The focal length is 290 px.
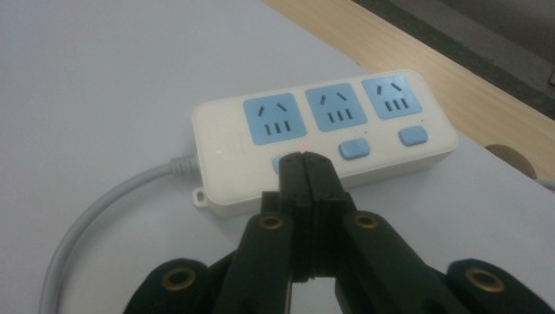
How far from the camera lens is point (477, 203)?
0.657ft

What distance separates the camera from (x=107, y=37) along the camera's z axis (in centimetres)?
24.0

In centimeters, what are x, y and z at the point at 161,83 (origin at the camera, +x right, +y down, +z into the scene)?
(-9.1, -5.8, 22.4)

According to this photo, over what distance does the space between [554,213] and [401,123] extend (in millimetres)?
133

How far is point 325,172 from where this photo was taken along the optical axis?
0.095m

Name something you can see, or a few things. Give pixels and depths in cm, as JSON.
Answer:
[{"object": "white power strip", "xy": [327, 140], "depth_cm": 17.7}]

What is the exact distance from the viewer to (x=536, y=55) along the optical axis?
4.450 feet

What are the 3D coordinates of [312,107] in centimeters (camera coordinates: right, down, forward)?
(2.3, -3.2, 18.7)

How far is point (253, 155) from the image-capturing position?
169mm

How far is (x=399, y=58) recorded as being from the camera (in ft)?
0.947

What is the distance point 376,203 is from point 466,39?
1568 mm

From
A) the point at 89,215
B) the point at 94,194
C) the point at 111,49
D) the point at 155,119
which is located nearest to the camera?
the point at 89,215

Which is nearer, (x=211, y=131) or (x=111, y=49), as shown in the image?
(x=211, y=131)

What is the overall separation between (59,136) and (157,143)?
0.067m

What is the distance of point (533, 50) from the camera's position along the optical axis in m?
1.370

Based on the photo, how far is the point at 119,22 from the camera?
0.248 meters

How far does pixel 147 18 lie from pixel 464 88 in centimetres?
30.7

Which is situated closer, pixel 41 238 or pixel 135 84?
pixel 41 238
